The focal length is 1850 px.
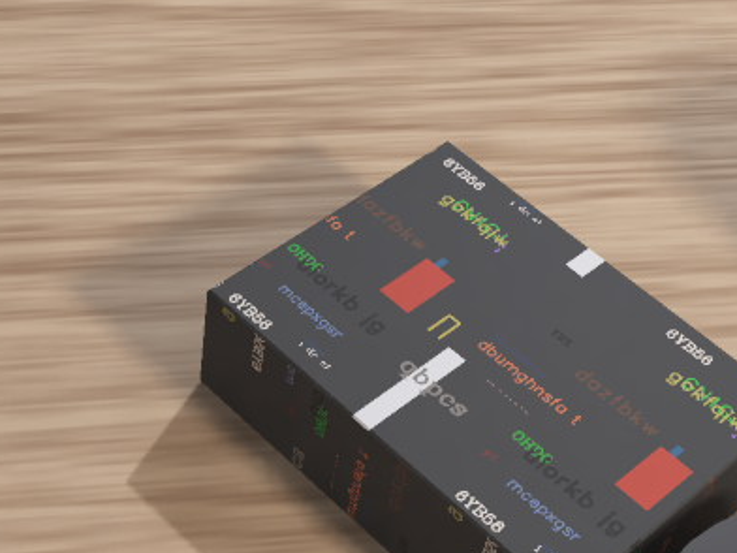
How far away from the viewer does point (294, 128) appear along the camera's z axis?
0.652 m

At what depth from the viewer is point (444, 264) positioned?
0.557m

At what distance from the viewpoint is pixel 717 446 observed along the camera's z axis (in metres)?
0.522

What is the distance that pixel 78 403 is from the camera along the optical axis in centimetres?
55.9

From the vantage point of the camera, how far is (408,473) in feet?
1.661

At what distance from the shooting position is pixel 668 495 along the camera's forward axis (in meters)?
0.508

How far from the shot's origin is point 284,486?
1.796 ft

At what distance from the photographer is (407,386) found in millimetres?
523

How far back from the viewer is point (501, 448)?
1.681 ft
